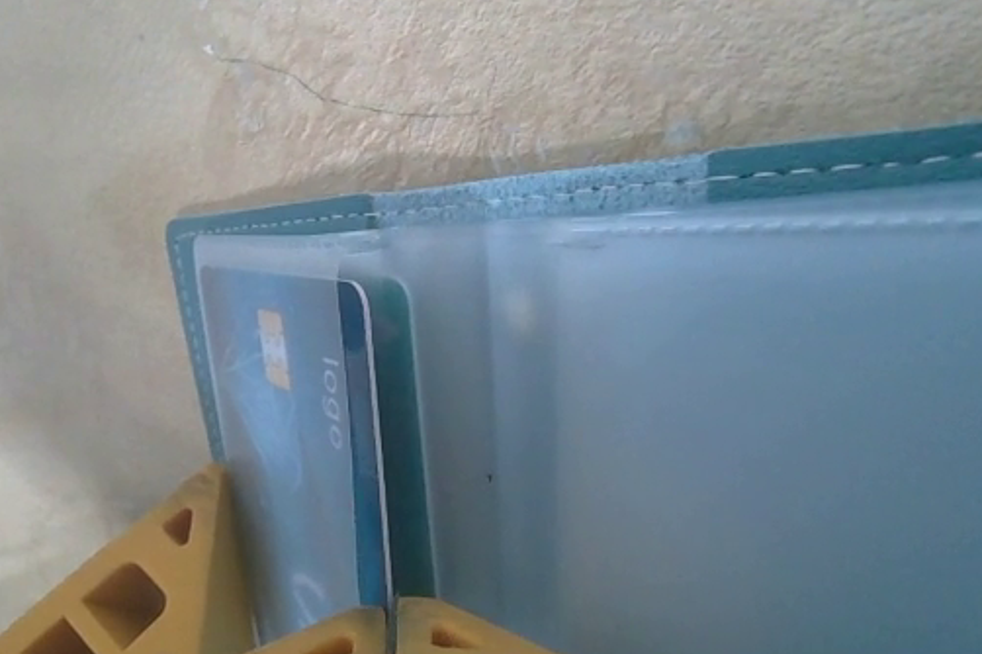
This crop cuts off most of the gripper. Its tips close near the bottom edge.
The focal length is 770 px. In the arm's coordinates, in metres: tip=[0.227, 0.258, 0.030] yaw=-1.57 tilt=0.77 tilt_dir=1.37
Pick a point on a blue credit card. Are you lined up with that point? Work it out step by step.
Blue credit card: at (294, 484)
Going straight down, the gripper lands at: (486, 578)
Offset right in the picture ≈ -0.034 m
Offset up in the picture ≈ 0.004 m
Picture right, in the arm's axes = (cos(yaw), sin(yaw)) = (cos(-1.57), sin(-1.57)) = (0.001, -1.000)
Picture up, in the arm's axes = (-sin(yaw), cos(yaw)) = (1.000, 0.001)
Move = offset right * picture right + offset up * picture up = -0.034 * (0.001, -1.000) + 0.004 * (1.000, 0.001) = (0.004, 0.034) m
New position = tip + move = (0.227, 0.258) + (0.004, 0.034) = (0.231, 0.292) m
Distance to move = sqrt(0.004^2 + 0.034^2) = 0.034 m
Lined up (within 0.02 m)? 0.034 >= 0.02, so no
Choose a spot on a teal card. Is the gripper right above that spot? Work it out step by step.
Teal card: at (400, 425)
Going straight down, the gripper lands at: (486, 578)
Offset right in the picture ≈ -0.012 m
Offset up in the picture ≈ 0.021 m
Picture right, in the arm's axes = (cos(yaw), sin(yaw)) = (cos(-1.57), sin(-1.57)) = (0.001, -1.000)
Picture up, in the arm's axes = (-sin(yaw), cos(yaw)) = (1.000, 0.001)
Move = offset right * picture right + offset up * picture up = -0.012 * (0.001, -1.000) + 0.021 * (1.000, 0.001) = (0.021, 0.012) m
New position = tip + move = (0.227, 0.258) + (0.021, 0.012) = (0.248, 0.270) m
Distance to move = sqrt(0.021^2 + 0.012^2) = 0.024 m
Lined up (within 0.02 m)? 0.024 >= 0.02, so no
